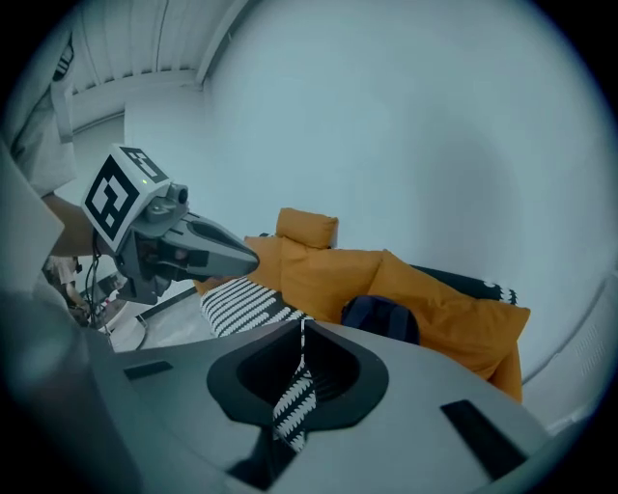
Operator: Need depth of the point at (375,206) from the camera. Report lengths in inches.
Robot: From the lens, the point at (375,206) is about 20.1 inches away.
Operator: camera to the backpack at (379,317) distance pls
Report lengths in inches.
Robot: Measured from the camera, the backpack at (379,317) is 13.0 inches away.
